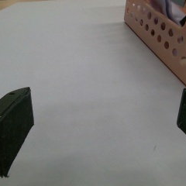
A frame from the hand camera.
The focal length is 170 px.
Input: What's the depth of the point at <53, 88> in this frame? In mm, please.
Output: 178 mm
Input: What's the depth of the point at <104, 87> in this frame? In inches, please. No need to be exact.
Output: 7 in
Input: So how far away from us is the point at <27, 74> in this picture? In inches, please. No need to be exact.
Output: 8 in
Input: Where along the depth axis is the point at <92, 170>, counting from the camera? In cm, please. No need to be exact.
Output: 12 cm
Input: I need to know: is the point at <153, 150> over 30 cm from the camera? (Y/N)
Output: N
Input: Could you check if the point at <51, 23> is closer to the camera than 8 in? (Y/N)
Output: N
